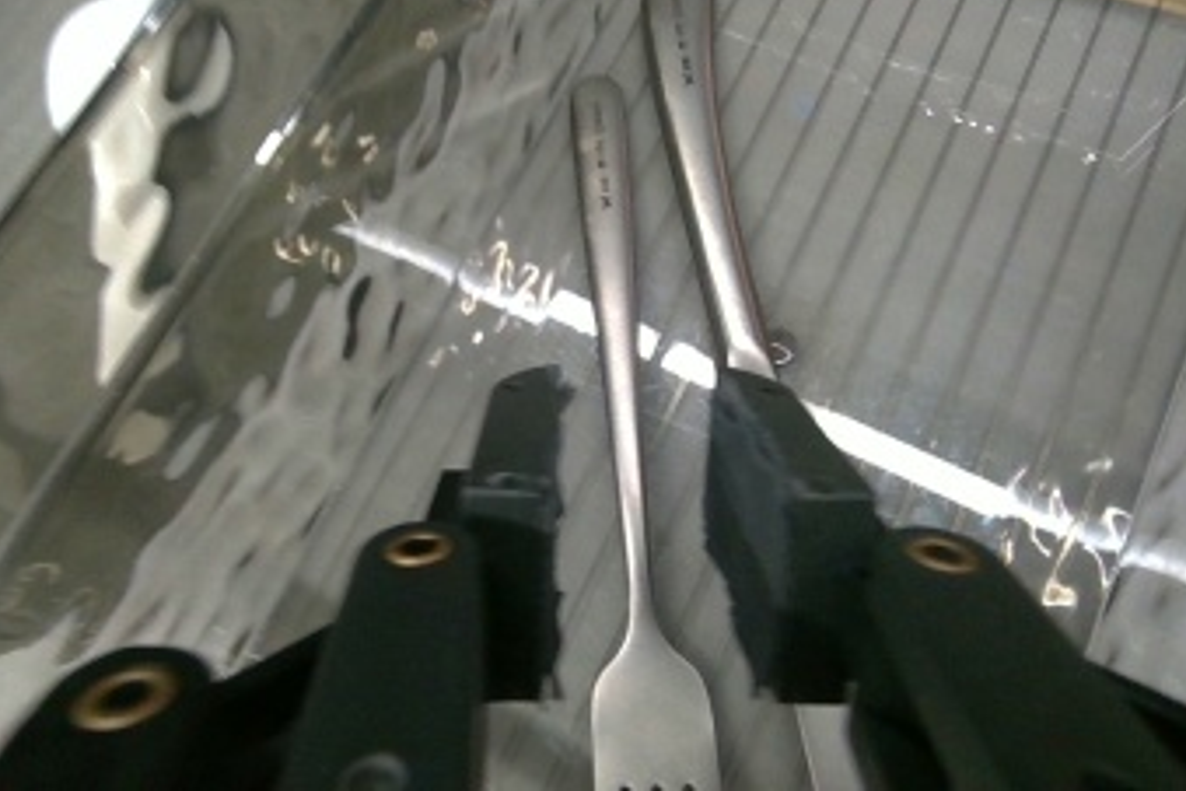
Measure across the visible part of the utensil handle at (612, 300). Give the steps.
True span ≈ 12.7 cm
Edges: (595, 78), (638, 615)
Span in the image = sqrt((638 - 595)^2 + (615 - 78)^2) = 539 px
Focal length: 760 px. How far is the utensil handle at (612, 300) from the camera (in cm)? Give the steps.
Distance = focal length * true span / span in the image = 760 * 12.7 / 539 = 17.9 cm
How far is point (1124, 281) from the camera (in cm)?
15.9
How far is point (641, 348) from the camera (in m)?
0.17
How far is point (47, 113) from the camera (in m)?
0.21
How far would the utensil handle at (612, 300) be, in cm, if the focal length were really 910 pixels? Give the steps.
Distance = focal length * true span / span in the image = 910 * 12.7 / 539 = 21.4 cm
